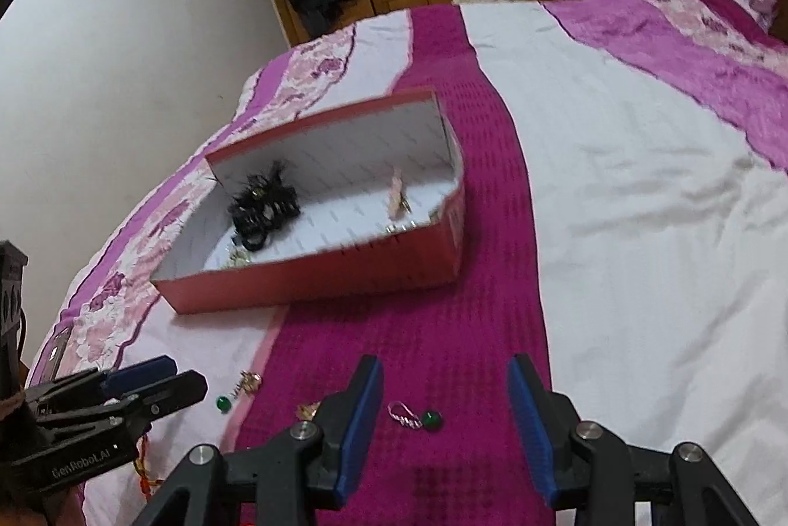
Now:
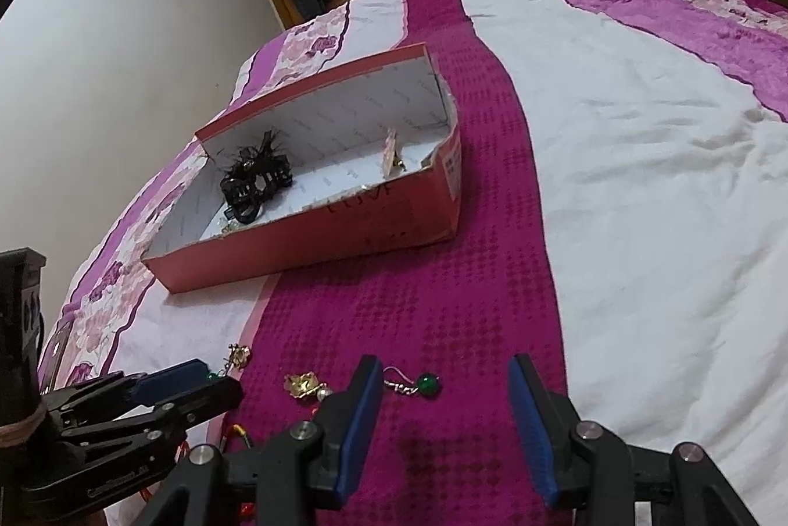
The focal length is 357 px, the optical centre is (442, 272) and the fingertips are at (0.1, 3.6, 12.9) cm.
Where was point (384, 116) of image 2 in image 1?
[390, 154]
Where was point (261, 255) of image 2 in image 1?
[272, 287]
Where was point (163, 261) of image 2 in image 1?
[172, 284]
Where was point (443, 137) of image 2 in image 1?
[447, 180]
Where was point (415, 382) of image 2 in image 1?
[419, 417]
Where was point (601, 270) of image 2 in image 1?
[589, 321]
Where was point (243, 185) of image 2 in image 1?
[252, 214]
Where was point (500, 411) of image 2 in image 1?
[494, 445]
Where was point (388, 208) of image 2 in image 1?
[396, 254]
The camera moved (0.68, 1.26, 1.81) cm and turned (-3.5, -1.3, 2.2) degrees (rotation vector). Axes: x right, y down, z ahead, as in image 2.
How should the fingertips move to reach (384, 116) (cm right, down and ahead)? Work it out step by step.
Match in image 1: (390, 154)
Lens distortion: too large to triangulate
Estimated depth ≈ 31.1 cm
Right of the camera ≈ -5.5 cm
Down from the camera ≈ -14.7 cm
From the fingertips = (right, down, depth) - fingertips = (-5.5, -14.7, 31.1) - (0.1, 3.6, 12.9) = (-5.6, -18.3, 18.2) cm
Would closing now pinch that exact spot? no
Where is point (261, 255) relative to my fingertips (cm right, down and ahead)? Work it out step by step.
Match in image 1: (272, 287)
Lens distortion: too large to triangulate
Estimated depth ≈ 21.8 cm
Right of the camera ≈ -12.2 cm
Down from the camera ≈ -1.2 cm
From the fingertips = (right, down, depth) - fingertips = (-12.2, -1.2, 21.8) - (0.1, 3.6, 12.9) = (-12.3, -4.8, 8.9) cm
Would closing now pinch that exact spot? no
